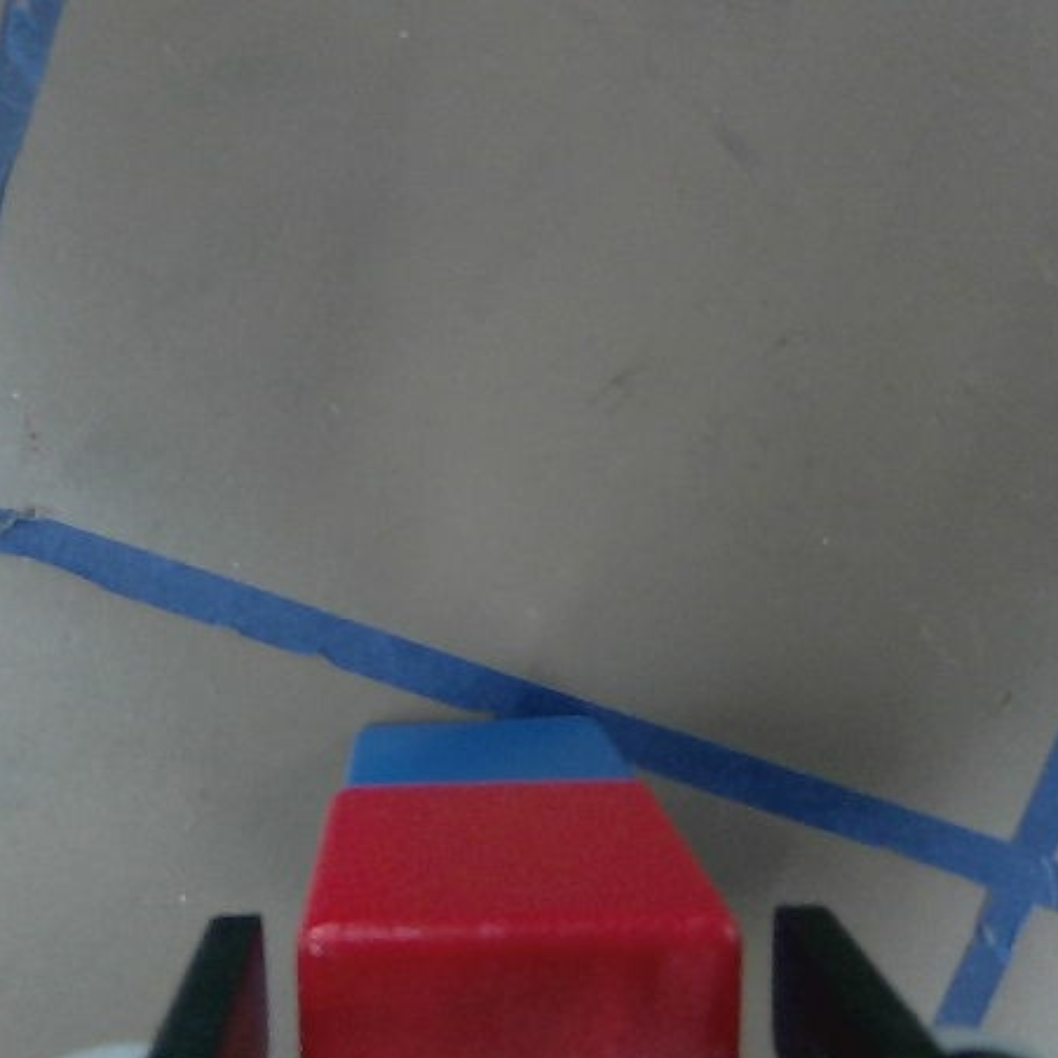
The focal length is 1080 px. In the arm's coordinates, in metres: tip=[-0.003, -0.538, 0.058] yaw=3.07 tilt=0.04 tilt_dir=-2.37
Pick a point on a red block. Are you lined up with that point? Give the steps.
Red block: at (514, 986)
Going straight down, the gripper lands at: (516, 963)
Error right in the picture ≈ -0.003 m
Error up in the picture ≈ 0.013 m (measured in the arm's xy plane; from this camera angle, the point appears below the landing spot)
Picture right, in the arm's axes = (cos(yaw), sin(yaw)) = (cos(3.07), sin(3.07)) = (-0.997, 0.072)
Picture up, in the arm's axes = (-sin(yaw), cos(yaw)) = (-0.072, -0.997)
Move = error right × picture right + error up × picture up = -0.003 × (-0.997, 0.072) + 0.013 × (-0.072, -0.997) = (0.002, -0.013) m
Target = tip + move = (-0.003, -0.538) + (0.002, -0.013) = (-0.001, -0.551) m
Distance to move = √(0.002² + (-0.013)²) = 0.013 m
Lined up (within 0.02 m)? 0.013 < 0.02, so yes
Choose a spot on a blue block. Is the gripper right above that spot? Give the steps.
Blue block: at (491, 749)
Going straight down, the gripper lands at: (516, 963)
Error right in the picture ≈ -0.001 m
Error up in the picture ≈ 0.023 m
Picture right, in the arm's axes = (cos(yaw), sin(yaw)) = (cos(3.07), sin(3.07)) = (-0.997, 0.072)
Picture up, in the arm's axes = (-sin(yaw), cos(yaw)) = (-0.072, -0.997)
Move = error right × picture right + error up × picture up = -0.001 × (-0.997, 0.072) + 0.023 × (-0.072, -0.997) = (-0.001, -0.023) m
Target = tip + move = (-0.003, -0.538) + (-0.001, -0.023) = (-0.004, -0.561) m
Distance to move = √((-0.001)² + (-0.023)²) = 0.023 m
Lined up (within 0.02 m)? 0.023 ≥ 0.02, so no
